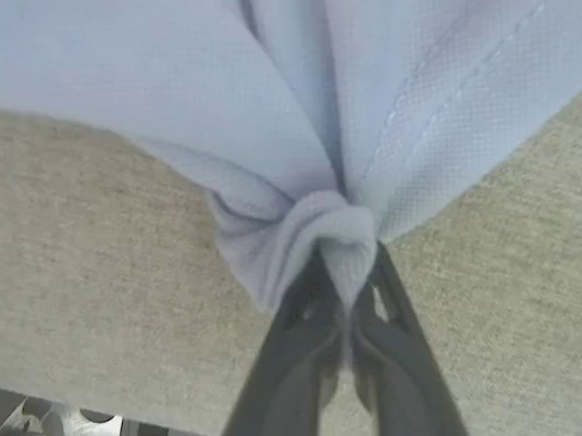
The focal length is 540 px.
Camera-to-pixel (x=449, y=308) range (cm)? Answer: 11.7 cm
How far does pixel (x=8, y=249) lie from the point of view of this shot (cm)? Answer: 12.4 cm
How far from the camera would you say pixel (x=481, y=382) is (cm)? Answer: 12.5 cm
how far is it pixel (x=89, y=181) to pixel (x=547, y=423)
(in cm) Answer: 12.1 cm
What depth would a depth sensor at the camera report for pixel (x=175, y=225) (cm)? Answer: 11.7 cm
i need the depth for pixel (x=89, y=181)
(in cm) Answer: 11.5 cm
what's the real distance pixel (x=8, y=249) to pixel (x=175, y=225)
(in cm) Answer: 4.0 cm
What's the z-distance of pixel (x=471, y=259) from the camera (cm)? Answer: 11.2 cm
